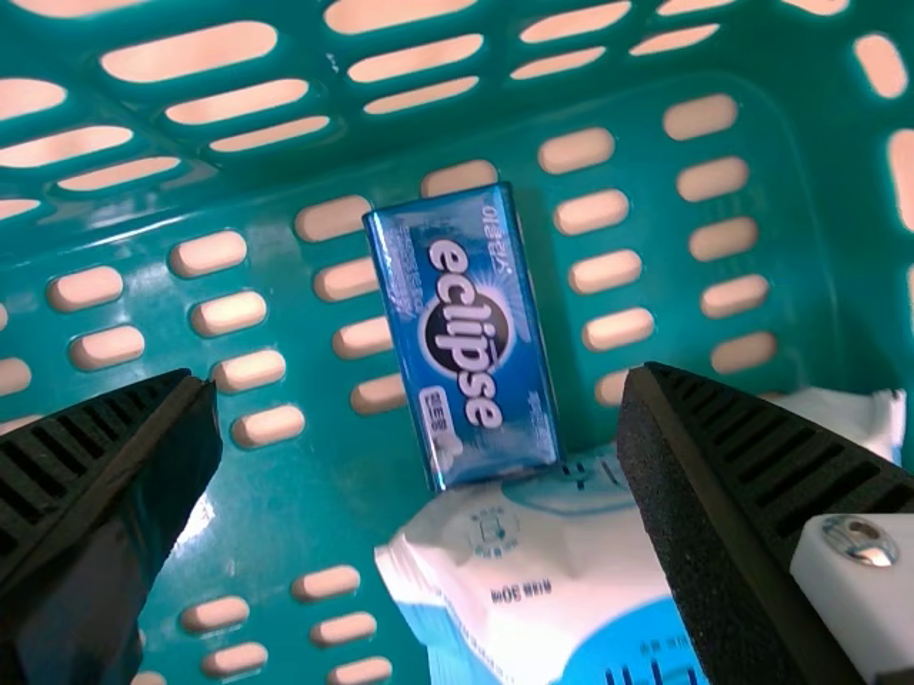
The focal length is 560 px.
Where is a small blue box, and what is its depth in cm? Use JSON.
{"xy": [449, 253], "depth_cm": 14.2}
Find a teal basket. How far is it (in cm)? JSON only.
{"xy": [706, 156], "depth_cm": 16.2}
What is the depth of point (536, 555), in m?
0.135
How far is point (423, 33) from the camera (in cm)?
9.6
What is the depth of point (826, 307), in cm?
17.0
